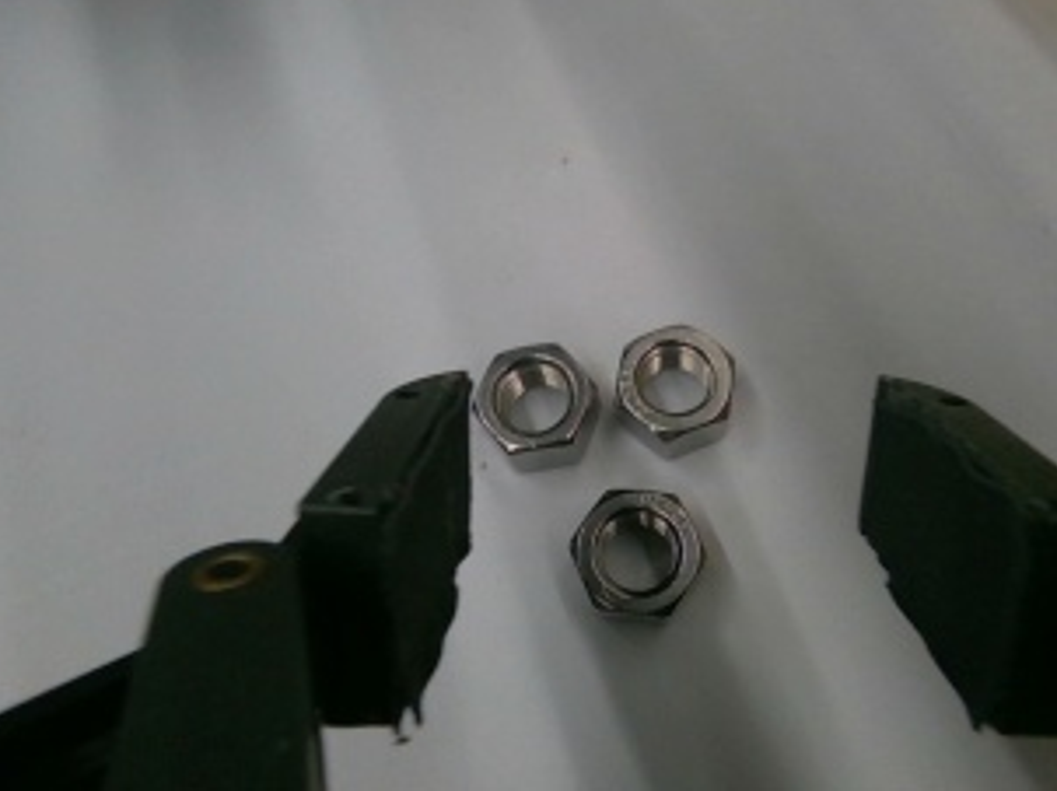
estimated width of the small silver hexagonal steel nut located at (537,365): 0.8 inches
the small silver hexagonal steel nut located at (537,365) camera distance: 5.6 inches
